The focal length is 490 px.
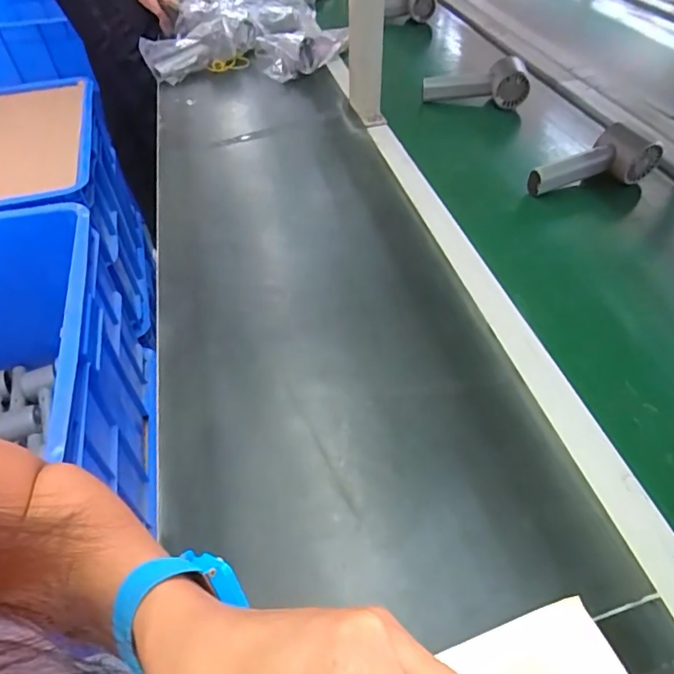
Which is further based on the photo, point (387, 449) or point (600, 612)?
point (387, 449)

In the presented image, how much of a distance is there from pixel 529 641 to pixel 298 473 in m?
0.183

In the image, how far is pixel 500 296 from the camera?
0.463 meters

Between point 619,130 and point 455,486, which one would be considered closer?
point 455,486

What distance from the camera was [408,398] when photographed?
404 mm

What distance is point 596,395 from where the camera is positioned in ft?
1.312

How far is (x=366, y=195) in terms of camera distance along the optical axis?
62.6 centimetres

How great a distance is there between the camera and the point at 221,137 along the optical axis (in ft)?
2.537

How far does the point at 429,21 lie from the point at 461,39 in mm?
104

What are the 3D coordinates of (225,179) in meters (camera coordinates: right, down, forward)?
(-0.157, -0.221, 0.687)

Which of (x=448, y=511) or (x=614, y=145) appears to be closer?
(x=448, y=511)

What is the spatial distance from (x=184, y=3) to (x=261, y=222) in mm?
695

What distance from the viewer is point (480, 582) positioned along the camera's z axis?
31.9 centimetres

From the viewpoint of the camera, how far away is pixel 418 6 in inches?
42.40

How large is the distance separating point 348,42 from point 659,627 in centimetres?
98.1

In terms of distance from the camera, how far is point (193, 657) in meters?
0.169

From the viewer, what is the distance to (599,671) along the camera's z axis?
272mm

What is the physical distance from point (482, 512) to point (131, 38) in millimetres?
1136

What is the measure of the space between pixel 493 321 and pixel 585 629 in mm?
249

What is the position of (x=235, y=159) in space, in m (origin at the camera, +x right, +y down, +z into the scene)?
(-0.149, -0.261, 0.717)

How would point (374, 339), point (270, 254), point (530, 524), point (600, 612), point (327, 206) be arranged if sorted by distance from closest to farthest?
point (600, 612) → point (530, 524) → point (374, 339) → point (270, 254) → point (327, 206)

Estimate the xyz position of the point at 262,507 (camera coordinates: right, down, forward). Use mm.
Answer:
(-55, 125, 358)

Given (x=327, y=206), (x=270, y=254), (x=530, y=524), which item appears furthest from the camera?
(x=327, y=206)
